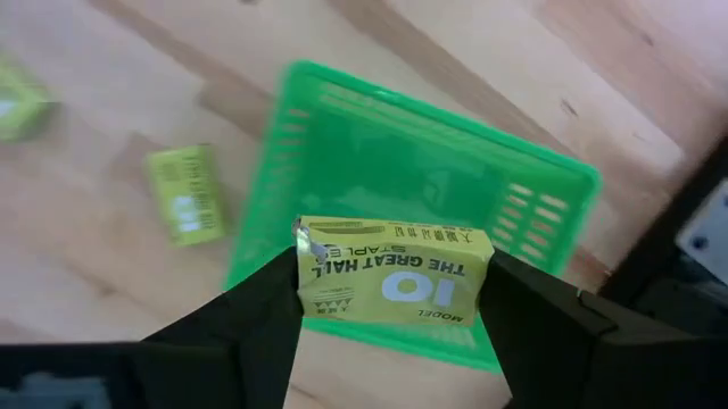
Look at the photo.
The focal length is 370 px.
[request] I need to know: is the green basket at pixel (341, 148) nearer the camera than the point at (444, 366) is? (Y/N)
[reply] Y
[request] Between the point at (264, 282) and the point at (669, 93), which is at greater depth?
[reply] point at (669, 93)
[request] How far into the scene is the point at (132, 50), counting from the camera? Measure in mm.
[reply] 190
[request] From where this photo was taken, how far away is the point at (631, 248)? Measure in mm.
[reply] 246
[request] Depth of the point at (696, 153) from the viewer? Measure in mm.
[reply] 236
